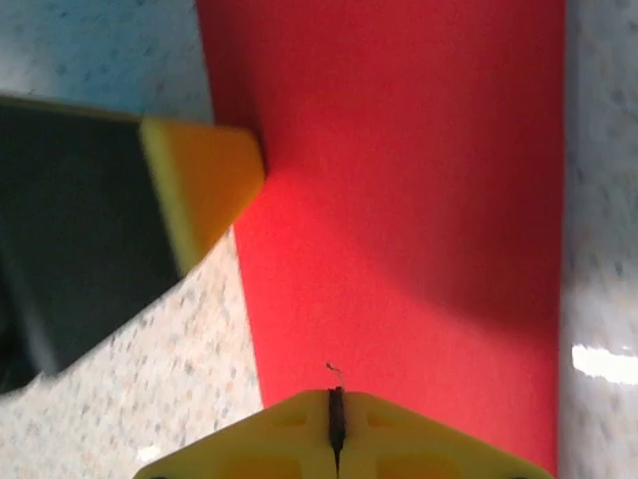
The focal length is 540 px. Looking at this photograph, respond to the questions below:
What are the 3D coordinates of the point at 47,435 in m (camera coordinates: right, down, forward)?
(-0.132, 0.095, 0.266)

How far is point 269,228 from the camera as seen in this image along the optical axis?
5.92 inches

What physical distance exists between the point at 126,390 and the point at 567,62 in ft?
0.636

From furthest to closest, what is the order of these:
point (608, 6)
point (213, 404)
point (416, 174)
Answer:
point (213, 404), point (416, 174), point (608, 6)

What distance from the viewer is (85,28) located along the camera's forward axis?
0.164 m

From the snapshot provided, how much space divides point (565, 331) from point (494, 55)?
0.061 meters

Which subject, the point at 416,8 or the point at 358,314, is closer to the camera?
the point at 416,8

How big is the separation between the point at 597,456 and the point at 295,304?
3.29 inches

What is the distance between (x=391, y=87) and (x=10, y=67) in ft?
0.483

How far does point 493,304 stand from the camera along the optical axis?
0.123 metres

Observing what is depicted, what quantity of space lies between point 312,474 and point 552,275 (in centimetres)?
7.4

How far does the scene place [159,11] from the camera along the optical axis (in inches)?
5.81

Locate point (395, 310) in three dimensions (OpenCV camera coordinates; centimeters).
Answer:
(2.0, 1.8, 13.7)

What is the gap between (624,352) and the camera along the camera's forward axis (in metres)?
0.112

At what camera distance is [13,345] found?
11.3cm

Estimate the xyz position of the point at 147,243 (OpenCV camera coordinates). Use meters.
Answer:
(-0.036, 0.001, 0.112)

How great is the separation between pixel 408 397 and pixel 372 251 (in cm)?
4.1

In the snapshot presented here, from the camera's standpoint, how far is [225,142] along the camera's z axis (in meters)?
0.128

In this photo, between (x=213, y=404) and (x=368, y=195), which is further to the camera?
(x=213, y=404)

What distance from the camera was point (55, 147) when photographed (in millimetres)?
100

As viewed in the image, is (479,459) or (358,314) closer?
(479,459)

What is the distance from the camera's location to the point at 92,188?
10.5 cm

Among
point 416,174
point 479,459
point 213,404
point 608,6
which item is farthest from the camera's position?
point 213,404
